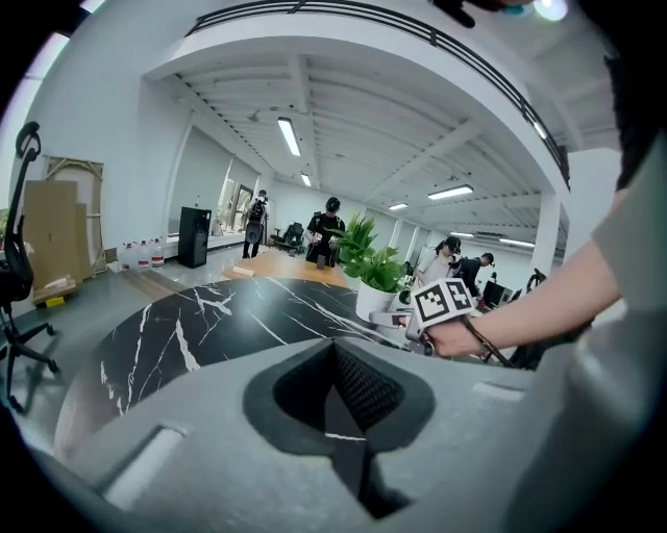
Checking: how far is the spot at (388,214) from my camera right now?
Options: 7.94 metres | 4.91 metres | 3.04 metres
4.91 metres
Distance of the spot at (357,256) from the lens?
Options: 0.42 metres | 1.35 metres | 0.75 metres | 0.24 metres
0.42 metres
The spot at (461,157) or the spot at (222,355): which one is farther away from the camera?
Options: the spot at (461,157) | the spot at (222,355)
the spot at (461,157)
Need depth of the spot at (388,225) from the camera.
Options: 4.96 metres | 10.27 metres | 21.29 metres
4.96 metres
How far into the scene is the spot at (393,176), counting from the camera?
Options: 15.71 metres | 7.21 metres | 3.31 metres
3.31 metres
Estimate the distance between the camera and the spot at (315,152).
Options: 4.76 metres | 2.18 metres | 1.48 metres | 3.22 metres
3.22 metres
